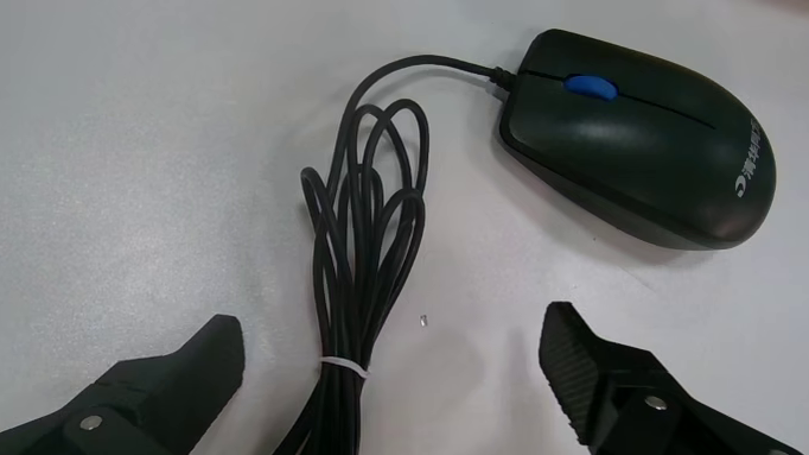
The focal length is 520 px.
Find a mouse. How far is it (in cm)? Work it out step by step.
Location: (642, 136)
Edge pixels: (514, 73), (768, 209)
Size in pixels = sqrt((768 - 514)^2 + (209 - 73)^2) = 288 px
True size: about 10.9 cm
Distance = focal length * true size / size in pixels = 520 * 10.9 / 288 = 19.7 cm
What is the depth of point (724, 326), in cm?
20.7
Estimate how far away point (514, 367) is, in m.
0.187
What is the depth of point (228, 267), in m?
0.174
